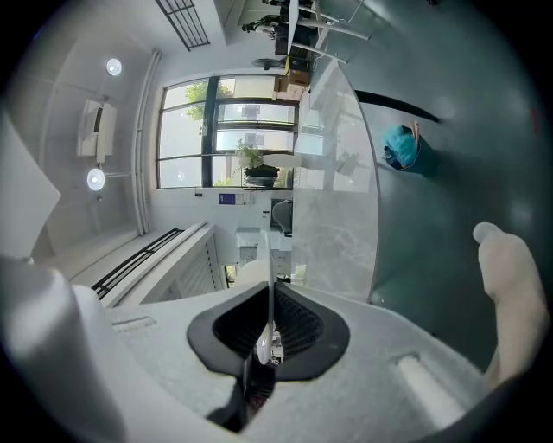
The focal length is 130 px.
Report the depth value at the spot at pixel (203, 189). 3.35 metres.
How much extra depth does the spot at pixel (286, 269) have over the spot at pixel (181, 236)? 1.14 metres.
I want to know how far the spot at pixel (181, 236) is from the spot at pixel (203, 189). 1.48 metres.
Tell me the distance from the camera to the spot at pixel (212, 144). 3.26 metres.
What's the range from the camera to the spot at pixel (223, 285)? 4.36 metres.
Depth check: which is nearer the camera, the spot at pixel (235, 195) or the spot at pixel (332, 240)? The spot at pixel (332, 240).
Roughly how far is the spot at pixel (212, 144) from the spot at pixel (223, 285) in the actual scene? 4.69 metres.
